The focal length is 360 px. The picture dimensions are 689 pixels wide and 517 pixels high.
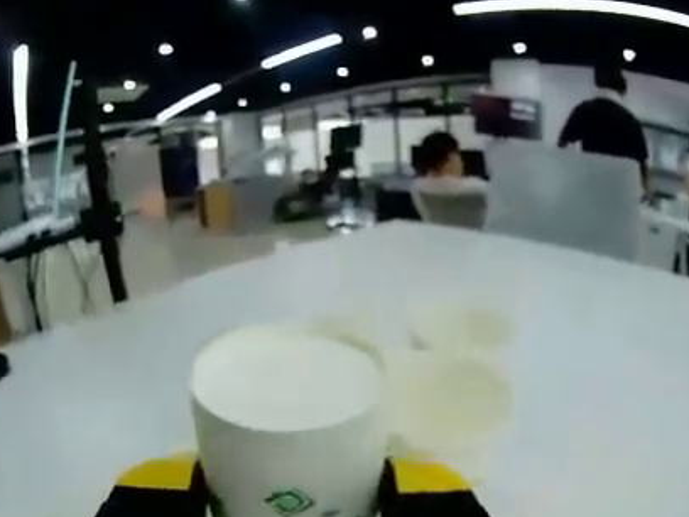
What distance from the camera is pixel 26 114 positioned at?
338.1cm

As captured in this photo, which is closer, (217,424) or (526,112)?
(217,424)

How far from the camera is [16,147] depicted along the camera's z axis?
351.1cm

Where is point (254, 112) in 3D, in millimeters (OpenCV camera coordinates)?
(-1350, -2361, 5258)

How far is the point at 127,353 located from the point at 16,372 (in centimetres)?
16.0

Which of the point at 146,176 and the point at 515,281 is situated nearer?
the point at 515,281

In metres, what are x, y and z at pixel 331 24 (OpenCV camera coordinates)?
(-0.038, -2.881, 3.728)

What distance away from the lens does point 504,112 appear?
8.222 ft

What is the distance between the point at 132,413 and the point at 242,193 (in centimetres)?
484.0

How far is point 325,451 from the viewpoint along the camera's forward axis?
0.224 ft

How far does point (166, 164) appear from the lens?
4921 mm

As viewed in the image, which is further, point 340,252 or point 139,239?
point 139,239

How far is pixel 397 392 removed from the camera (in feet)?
0.504

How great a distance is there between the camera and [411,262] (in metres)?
0.658

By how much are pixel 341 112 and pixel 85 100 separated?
5276mm

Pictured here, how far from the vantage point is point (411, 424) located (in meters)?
0.133

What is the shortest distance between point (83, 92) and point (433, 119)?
5.341 m
